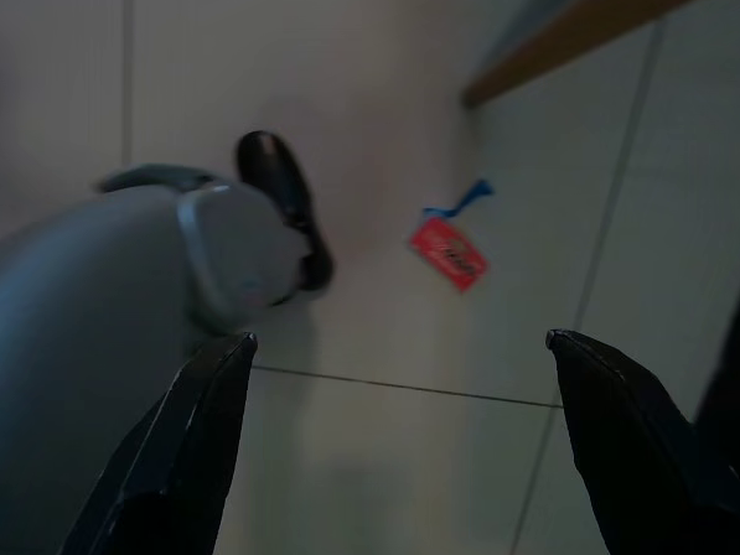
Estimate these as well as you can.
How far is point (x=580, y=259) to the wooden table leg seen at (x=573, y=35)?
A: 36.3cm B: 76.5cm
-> A
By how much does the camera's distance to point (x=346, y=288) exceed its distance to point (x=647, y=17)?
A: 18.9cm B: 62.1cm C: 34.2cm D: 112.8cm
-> C
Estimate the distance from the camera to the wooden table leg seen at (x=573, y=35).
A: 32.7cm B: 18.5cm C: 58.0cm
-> A
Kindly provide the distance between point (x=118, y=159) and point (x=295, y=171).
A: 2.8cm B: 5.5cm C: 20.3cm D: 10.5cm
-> C
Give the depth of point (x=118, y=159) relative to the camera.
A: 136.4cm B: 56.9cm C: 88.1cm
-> B
